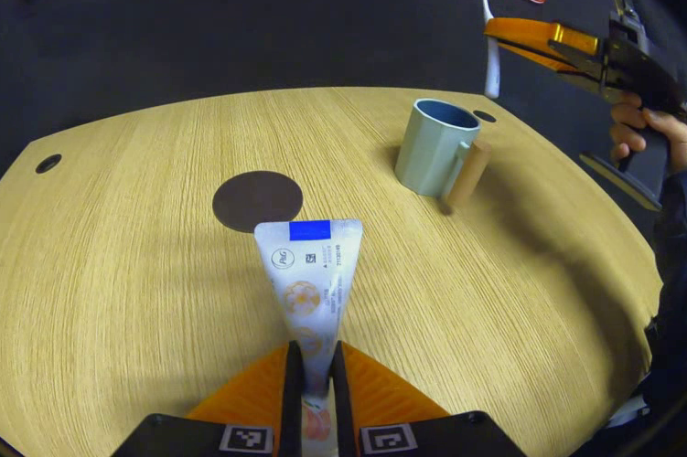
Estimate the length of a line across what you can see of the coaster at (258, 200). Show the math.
True size ≈ 11.1 cm
Opposite edges: (213, 213), (299, 186)
Size in the image = √((299 - 213)² + (213 - 186)²) = 90 px
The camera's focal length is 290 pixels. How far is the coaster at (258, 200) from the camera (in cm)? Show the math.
Depth = focal length · true size / size in the image = 290 · 11.1 / 90 = 35.8 cm
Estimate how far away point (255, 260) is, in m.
0.283
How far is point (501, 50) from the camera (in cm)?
48.0
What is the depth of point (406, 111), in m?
0.536
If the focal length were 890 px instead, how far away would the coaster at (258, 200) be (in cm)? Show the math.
Depth = focal length · true size / size in the image = 890 · 11.1 / 90 = 109.8 cm
